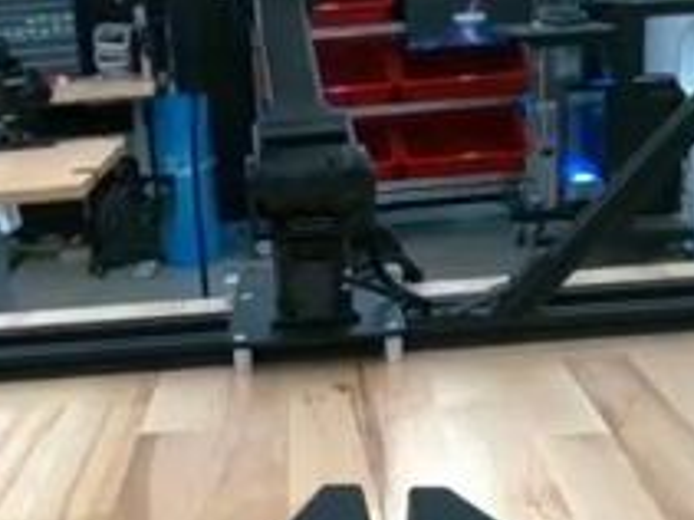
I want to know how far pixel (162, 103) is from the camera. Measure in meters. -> 4.619 meters
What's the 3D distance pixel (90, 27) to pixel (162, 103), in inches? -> 25.1 inches
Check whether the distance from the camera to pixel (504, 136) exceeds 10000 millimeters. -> no
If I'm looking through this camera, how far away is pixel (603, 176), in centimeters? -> 445.4 centimeters
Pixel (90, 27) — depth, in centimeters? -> 494.0 centimeters
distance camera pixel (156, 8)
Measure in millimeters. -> 4756 millimeters
